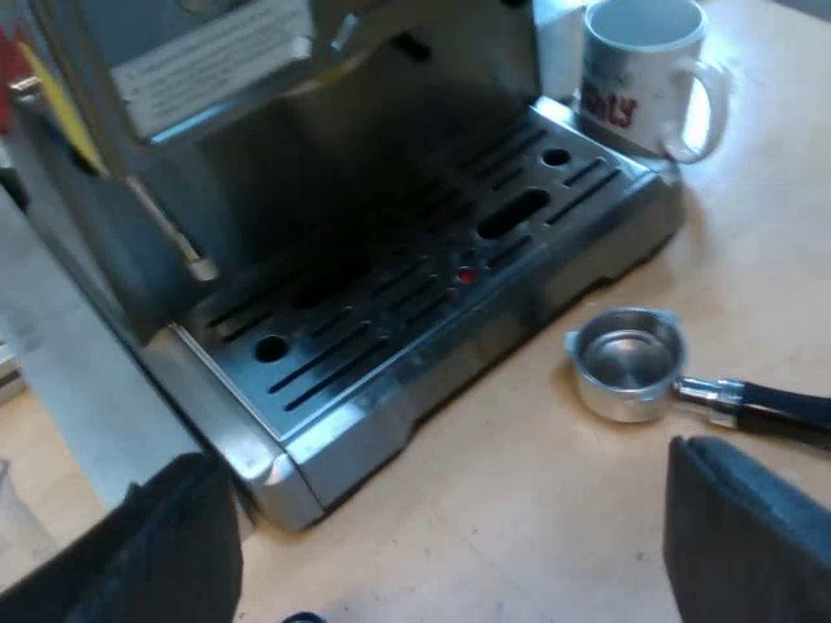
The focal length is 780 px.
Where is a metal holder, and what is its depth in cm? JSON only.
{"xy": [630, 364], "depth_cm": 44.2}
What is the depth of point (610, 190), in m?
0.482
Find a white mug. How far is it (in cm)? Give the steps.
Position in the image: (643, 73)
Edge pixels: (582, 75), (731, 84)
Size in the image = √((731 - 582)² + (84 - 75)²) = 149 px
Real size ≈ 9.9 cm
Depth = focal length × real size / size in the image = 780 × 9.9 / 149 = 51.8 cm
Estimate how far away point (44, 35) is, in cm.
22.0
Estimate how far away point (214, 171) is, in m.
0.413
